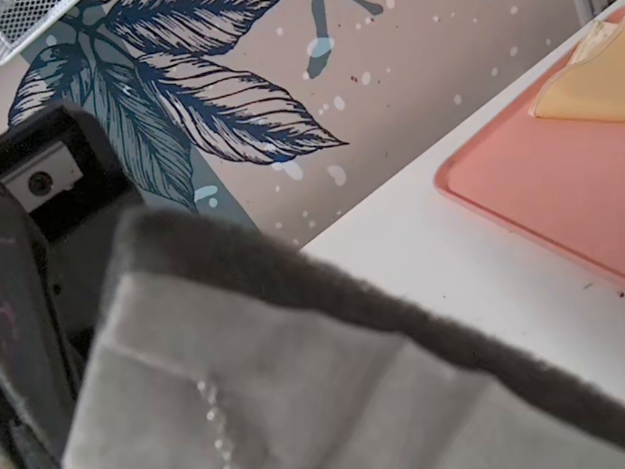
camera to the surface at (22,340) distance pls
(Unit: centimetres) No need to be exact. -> Around 11 centimetres.
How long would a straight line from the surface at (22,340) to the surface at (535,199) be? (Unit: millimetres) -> My estimate is 483 millimetres.
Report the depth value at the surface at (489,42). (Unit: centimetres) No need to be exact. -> 75 centimetres or so.
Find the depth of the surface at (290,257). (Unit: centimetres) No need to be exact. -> It's about 8 centimetres away.
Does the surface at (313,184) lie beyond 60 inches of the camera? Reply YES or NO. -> NO.
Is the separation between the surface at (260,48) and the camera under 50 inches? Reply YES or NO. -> YES.
